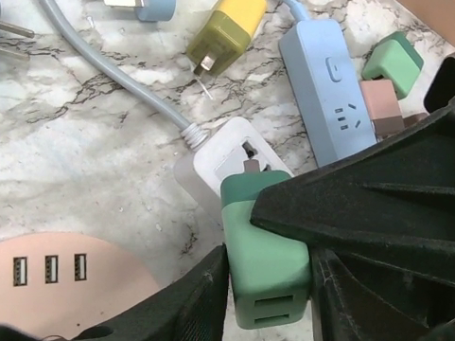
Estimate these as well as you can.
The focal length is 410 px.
(1) Relative to the blue power strip @ column 328, row 100, tell me if the white cube adapter @ column 227, row 156 is right or left in the image.
Solution: left
(2) Which is it in the photo: is the white cube adapter @ column 227, row 156 up or down from the blue power strip @ column 328, row 100?
Solution: down
(3) Would 10 inches of travel straight ahead put the fingertips short of the blue power strip @ column 328, row 100?
Solution: No
